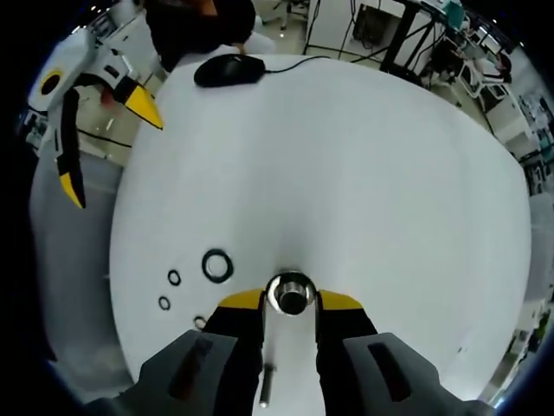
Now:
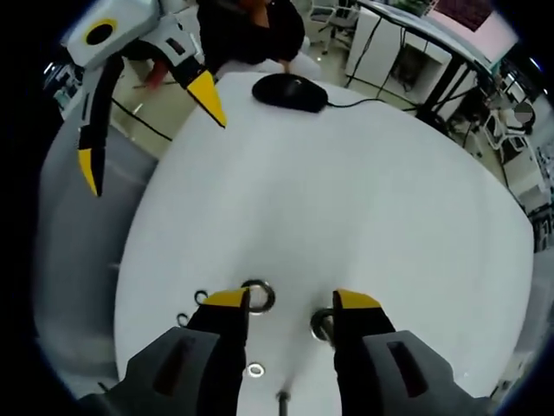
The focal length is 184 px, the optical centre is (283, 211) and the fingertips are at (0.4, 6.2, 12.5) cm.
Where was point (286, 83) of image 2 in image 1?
[224, 63]
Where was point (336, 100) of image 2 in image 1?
[275, 67]
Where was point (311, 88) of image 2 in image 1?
[249, 62]
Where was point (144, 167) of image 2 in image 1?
[112, 177]
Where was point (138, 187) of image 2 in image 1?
[111, 195]
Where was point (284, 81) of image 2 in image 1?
[222, 62]
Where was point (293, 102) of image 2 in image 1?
[232, 79]
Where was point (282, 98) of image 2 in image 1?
[222, 78]
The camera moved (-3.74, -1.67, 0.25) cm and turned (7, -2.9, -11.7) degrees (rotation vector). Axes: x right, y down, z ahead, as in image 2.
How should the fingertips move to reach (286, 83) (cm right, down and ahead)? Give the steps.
In image 1: (224, 63)
Lens distortion: too large to triangulate
Estimated depth ≈ 20.8 cm
Right of the camera ≈ 0.3 cm
Down from the camera ≈ -17.5 cm
From the fingertips = (right, down, depth) - fingertips = (0.3, -17.5, 20.8) - (0.4, 6.2, 12.5) = (-0.1, -23.7, 8.3) cm
Would the fingertips close on that exact spot? no
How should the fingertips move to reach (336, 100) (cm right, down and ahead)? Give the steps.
In image 1: (275, 67)
Lens distortion: too large to triangulate
Estimated depth ≈ 23.7 cm
Right of the camera ≈ 8.0 cm
Down from the camera ≈ -16.9 cm
From the fingertips = (right, down, depth) - fingertips = (8.0, -16.9, 23.7) - (0.4, 6.2, 12.5) = (7.6, -23.1, 11.2) cm
Would the fingertips close on that exact spot? no
